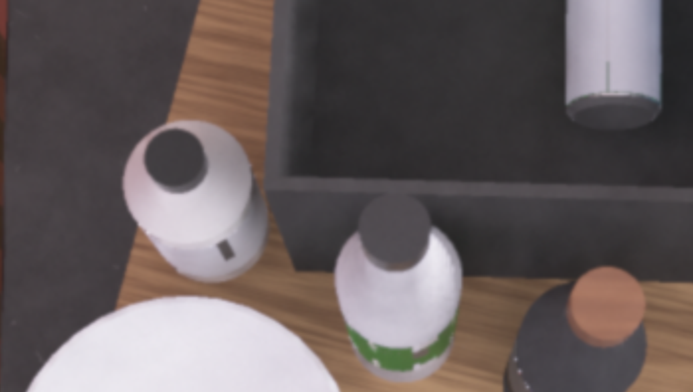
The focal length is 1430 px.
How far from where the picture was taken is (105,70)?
86.3 centimetres

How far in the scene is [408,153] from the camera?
835mm

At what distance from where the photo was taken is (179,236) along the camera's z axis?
73.2 cm

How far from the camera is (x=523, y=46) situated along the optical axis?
0.850 meters

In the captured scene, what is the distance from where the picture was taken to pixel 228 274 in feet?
2.664
